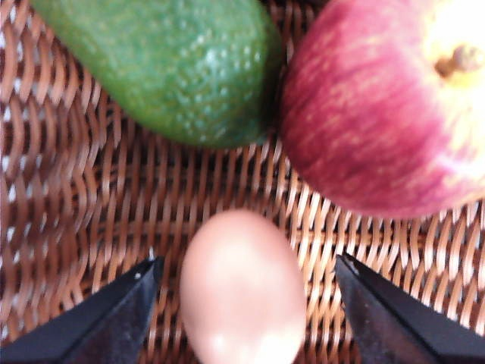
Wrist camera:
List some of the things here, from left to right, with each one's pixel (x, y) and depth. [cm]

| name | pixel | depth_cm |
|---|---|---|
| brown wicker basket | [86, 191] | 12.8 |
| green avocado | [205, 73] | 8.6 |
| brown egg | [242, 297] | 10.4 |
| red apple | [383, 108] | 7.3 |

